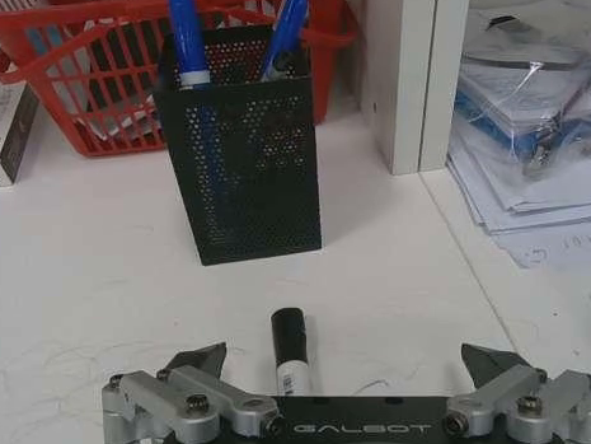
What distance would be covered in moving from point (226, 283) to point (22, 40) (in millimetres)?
193

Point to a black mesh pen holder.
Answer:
(244, 146)

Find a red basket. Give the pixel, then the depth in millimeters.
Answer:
(112, 19), 301 millimeters

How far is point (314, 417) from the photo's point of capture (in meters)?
0.129

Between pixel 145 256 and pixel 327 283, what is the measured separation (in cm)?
11.3

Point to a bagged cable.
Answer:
[581,121]

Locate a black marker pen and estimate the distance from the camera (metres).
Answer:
(291,361), 0.224 metres

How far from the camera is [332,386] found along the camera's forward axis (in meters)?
0.229

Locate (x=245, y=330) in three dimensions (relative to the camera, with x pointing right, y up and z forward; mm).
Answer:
(-25, -56, 258)

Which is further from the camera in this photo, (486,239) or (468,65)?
(468,65)

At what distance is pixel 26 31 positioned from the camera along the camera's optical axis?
305 mm

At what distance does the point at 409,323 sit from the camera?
0.825 ft

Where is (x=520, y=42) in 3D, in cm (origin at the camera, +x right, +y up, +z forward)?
(18.0, 14.3, 39.1)

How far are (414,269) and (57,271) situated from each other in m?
0.210

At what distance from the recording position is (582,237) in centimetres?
28.3

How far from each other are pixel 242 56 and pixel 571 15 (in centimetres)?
36.7

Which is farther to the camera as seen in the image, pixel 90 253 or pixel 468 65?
pixel 468 65

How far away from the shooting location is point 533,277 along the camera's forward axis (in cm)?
26.6

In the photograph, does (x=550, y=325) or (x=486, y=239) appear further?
(x=486, y=239)

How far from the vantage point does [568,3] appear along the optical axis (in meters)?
0.506

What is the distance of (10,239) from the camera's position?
326 mm
